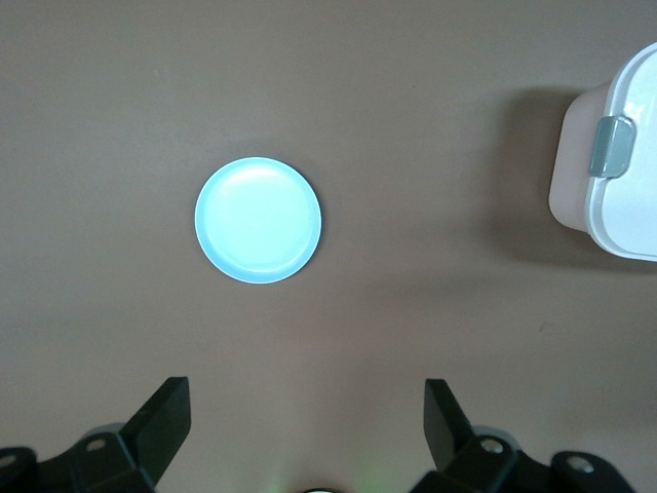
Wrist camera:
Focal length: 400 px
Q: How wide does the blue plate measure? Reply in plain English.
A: In reality, the blue plate is 18.6 centimetres wide.
